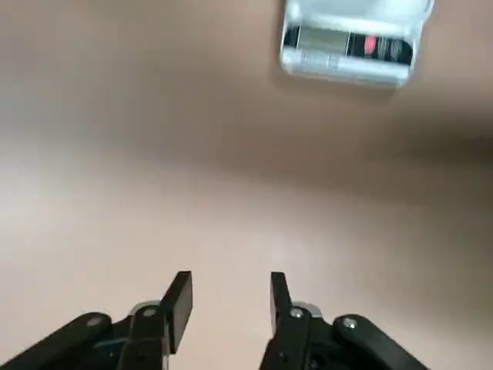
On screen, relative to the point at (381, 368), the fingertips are higher.
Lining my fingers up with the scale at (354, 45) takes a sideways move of 121mm right.
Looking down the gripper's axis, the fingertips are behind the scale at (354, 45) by 193mm.
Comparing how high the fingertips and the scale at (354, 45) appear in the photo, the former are lower.
